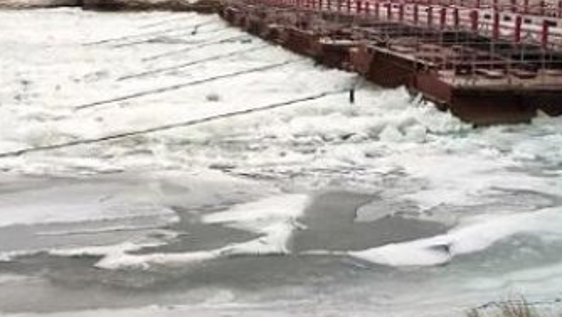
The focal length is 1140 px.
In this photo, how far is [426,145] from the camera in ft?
57.8

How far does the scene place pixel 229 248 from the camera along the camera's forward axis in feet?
37.5

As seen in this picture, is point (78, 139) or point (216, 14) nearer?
point (78, 139)

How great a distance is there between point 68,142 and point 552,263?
9.87 meters

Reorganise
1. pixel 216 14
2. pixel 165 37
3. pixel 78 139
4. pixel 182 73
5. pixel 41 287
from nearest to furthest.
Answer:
pixel 41 287, pixel 78 139, pixel 182 73, pixel 165 37, pixel 216 14

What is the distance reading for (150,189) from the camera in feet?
48.3

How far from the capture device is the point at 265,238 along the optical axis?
11.9 meters

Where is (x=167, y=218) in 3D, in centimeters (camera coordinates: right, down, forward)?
(-130, 68, 1296)

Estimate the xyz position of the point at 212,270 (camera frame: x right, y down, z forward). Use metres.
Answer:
(-0.63, 1.04, 10.56)

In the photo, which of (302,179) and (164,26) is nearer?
(302,179)

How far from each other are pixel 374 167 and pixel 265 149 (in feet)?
7.35

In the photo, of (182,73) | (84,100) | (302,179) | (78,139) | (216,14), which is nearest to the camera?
(302,179)

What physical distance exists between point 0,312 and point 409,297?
3.40m

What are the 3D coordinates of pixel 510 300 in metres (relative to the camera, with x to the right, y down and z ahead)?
(1.86, 1.15, 9.42)

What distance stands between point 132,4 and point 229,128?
5246 cm

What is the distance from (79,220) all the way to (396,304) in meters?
4.72

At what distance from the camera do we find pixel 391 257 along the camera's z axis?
11.1 m

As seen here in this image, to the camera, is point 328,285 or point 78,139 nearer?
point 328,285

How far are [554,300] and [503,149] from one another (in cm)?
796

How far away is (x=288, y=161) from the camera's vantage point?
663 inches

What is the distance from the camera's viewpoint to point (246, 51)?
36577mm

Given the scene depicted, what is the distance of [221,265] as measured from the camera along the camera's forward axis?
1076 centimetres

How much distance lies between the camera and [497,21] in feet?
86.0
